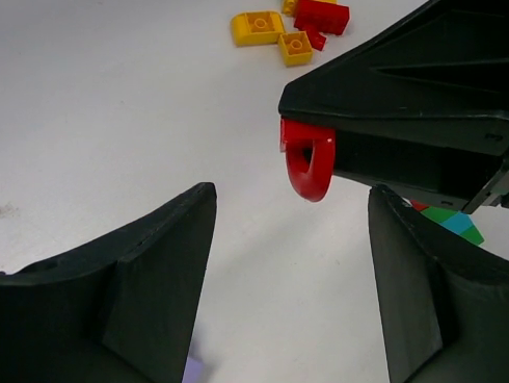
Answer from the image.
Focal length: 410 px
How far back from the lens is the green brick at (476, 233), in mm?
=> 407
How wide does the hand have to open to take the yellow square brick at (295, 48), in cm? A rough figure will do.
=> 4
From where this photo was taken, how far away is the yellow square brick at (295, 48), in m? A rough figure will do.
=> 0.46
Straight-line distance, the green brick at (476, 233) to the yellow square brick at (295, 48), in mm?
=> 276
